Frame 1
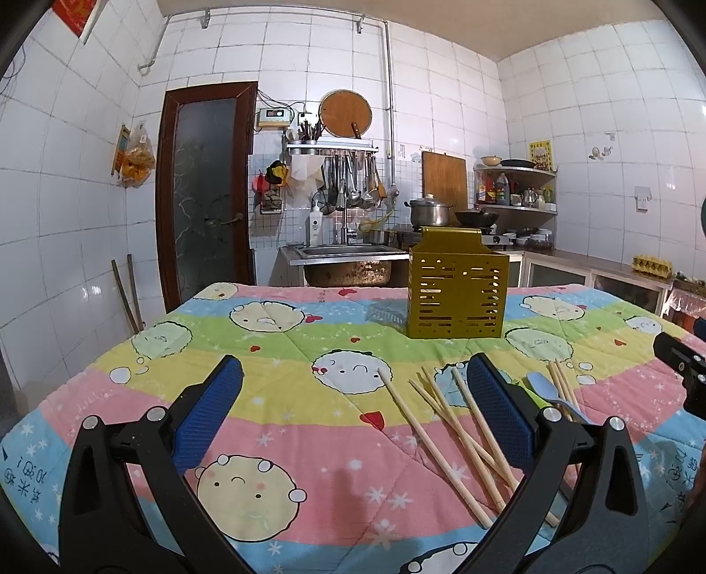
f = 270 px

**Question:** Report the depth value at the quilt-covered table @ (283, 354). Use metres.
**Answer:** about 0.3 m

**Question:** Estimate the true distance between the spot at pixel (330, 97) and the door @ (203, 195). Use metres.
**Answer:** about 1.0 m

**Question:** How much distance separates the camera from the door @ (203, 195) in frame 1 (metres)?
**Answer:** about 1.5 m

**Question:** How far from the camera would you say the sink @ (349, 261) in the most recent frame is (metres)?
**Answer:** about 1.2 m

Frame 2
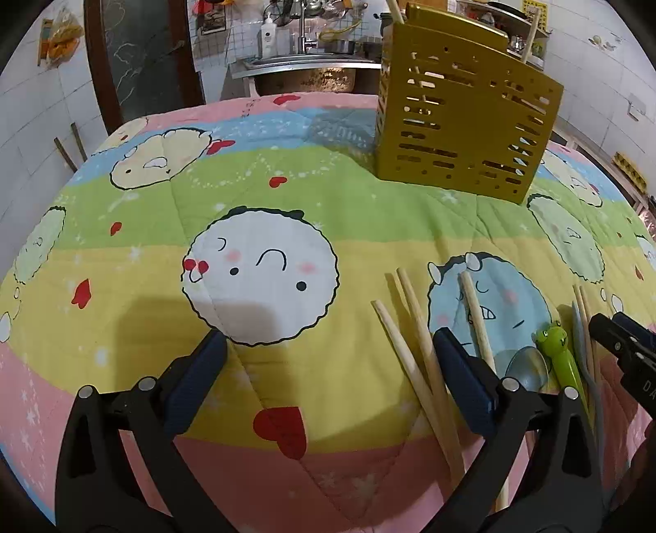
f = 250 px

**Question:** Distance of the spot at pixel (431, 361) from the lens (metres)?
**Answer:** about 0.1 m

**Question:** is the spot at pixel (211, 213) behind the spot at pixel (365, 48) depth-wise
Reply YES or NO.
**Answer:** NO

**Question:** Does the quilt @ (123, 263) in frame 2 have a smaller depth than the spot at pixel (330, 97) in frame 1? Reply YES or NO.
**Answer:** YES

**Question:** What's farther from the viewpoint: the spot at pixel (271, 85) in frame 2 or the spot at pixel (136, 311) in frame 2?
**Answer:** the spot at pixel (271, 85) in frame 2

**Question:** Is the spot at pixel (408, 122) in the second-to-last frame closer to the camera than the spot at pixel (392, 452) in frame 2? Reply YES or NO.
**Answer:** NO

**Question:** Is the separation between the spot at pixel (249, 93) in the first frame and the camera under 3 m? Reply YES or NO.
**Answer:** YES

